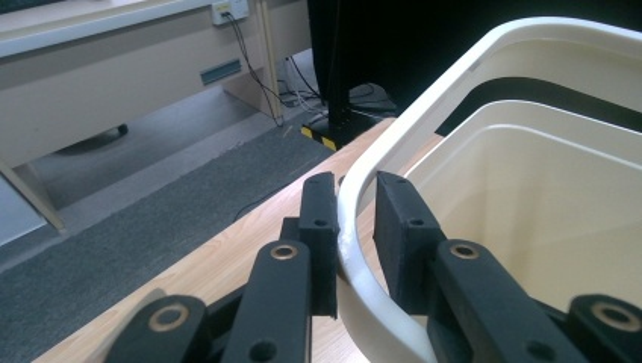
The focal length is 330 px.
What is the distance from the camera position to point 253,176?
1535mm

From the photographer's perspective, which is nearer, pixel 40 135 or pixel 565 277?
pixel 565 277

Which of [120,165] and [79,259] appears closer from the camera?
[79,259]

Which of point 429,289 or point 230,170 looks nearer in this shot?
point 429,289

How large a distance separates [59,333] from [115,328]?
85.2 centimetres

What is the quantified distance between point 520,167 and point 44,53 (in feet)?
4.504

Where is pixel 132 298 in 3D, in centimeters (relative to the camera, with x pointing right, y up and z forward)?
(-27.0, -16.7, 46.5)

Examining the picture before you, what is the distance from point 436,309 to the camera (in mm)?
70

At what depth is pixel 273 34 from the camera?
5.260ft

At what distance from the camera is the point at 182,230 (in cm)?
131.1

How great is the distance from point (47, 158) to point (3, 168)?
2.166 ft

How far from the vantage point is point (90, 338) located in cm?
42.5

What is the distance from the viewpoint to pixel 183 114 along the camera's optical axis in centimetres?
194.6

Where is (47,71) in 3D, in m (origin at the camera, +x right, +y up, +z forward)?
(-0.908, 0.363, 1.081)

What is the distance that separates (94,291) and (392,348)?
1363mm

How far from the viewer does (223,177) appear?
1.534m

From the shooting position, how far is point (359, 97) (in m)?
1.930
